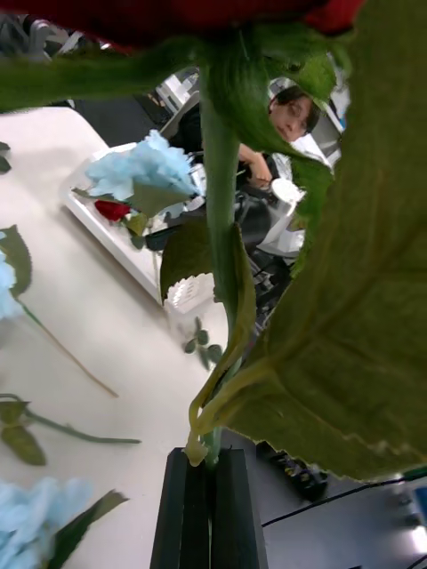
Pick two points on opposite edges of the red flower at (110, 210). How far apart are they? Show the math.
Actual span ≈ 6.2 cm
Endpoints: (96, 208), (126, 214)
Span in pixels = √((126 − 96)² + (214 − 208)²) = 31 px
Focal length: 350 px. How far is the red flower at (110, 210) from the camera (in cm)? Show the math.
Distance = focal length × actual span ÷ span in pixels = 350 × 6.2 ÷ 31 = 70.0 cm
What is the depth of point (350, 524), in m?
2.57
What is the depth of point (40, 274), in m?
0.53
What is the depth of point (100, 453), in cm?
43.7
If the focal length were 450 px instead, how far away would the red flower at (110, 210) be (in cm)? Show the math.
Distance = focal length × actual span ÷ span in pixels = 450 × 6.2 ÷ 31 = 90.0 cm
